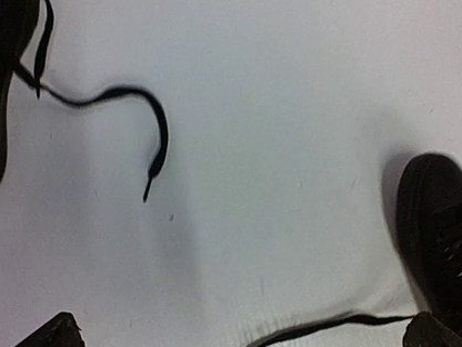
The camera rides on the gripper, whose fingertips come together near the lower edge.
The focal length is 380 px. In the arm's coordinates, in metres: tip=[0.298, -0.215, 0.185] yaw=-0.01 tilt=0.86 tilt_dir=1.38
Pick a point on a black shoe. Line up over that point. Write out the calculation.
Black shoe: at (442, 239)
Spot straight below the gripper: (198, 308)
Offset right in the picture ≈ 0.185 m
Offset up in the picture ≈ 0.045 m
Picture right, in the arm's axes = (cos(yaw), sin(yaw)) = (cos(-0.01), sin(-0.01)) = (1.000, -0.010)
Picture up, in the arm's axes = (-sin(yaw), cos(yaw)) = (0.010, 1.000)
Move = offset right × picture right + offset up × picture up = 0.185 × (1.000, -0.010) + 0.045 × (0.010, 1.000) = (0.185, 0.043) m
New position = tip + move = (0.298, -0.215) + (0.185, 0.043) = (0.483, -0.172) m
Length of the move = √(0.185² + 0.043²) = 0.190 m
Lined up to begin with (within 0.02 m)? 0.190 ≥ 0.02, so no
